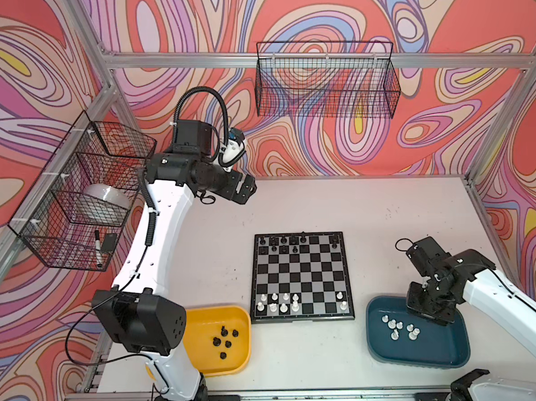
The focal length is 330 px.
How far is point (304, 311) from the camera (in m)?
0.888
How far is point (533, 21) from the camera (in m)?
0.864
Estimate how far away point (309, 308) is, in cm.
89.7
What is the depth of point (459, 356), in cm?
82.7
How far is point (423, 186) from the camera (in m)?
1.280
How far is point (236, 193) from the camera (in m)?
0.722
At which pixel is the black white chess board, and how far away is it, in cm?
(297, 277), 95.6 cm
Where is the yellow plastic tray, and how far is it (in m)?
(217, 342), 0.842 m
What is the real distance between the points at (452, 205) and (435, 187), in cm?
13.3
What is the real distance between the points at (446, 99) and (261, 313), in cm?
87.0
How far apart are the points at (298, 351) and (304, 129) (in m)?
0.698
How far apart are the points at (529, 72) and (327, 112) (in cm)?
58.8
